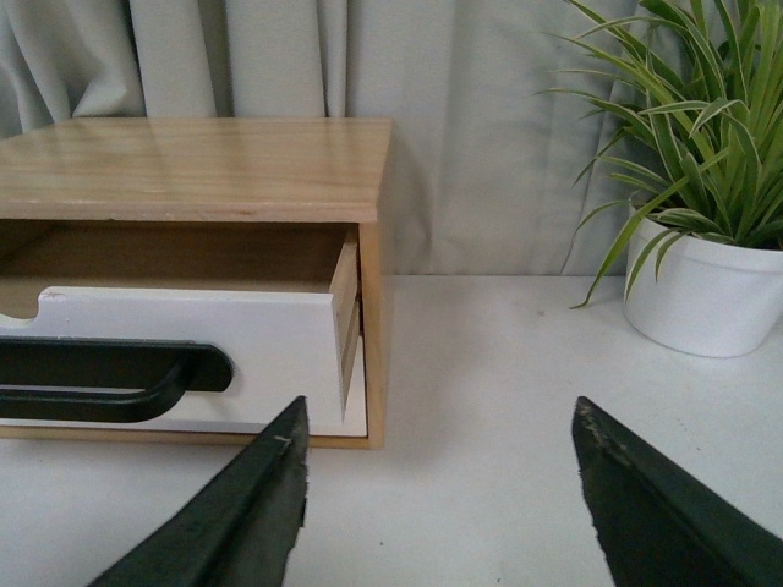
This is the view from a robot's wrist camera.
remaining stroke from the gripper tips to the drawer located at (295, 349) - 11cm.
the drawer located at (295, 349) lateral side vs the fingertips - Left.
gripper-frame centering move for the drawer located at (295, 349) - 5cm to the left; 7cm down.
